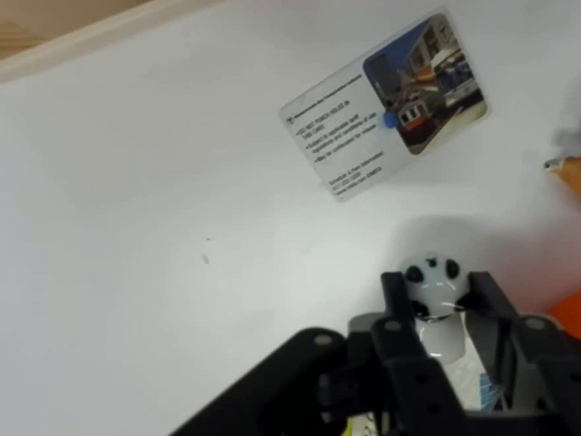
### Does a band rising from the image's bottom edge touch the printed card at <388, 106> before it touches the toy panda?
no

### Counting pixel rows from the top of the image, which of the toy panda or the printed card at <388, 106> has the higher row index?
the toy panda

